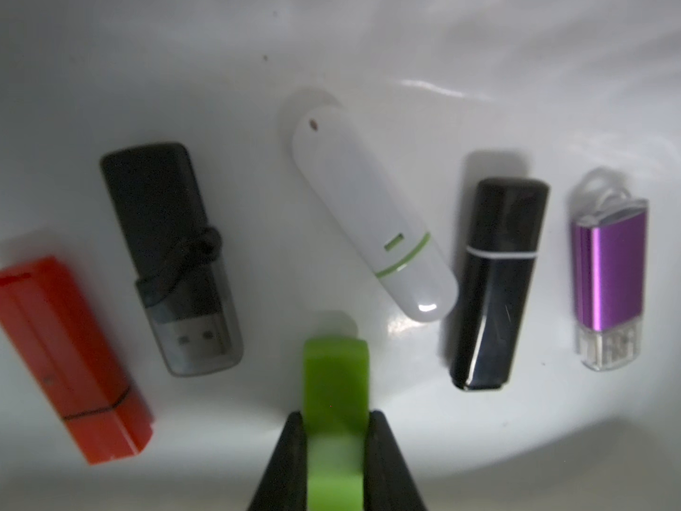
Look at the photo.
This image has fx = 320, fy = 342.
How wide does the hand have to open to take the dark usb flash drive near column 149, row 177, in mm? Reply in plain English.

The physical width of the dark usb flash drive near column 149, row 177 comes out to 20 mm.

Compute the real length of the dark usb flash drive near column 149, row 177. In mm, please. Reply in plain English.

Tip to tip, the dark usb flash drive near column 149, row 177 measures about 54 mm.

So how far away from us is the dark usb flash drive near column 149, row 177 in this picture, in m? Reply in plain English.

The dark usb flash drive near column 149, row 177 lies at roughly 0.069 m from the camera.

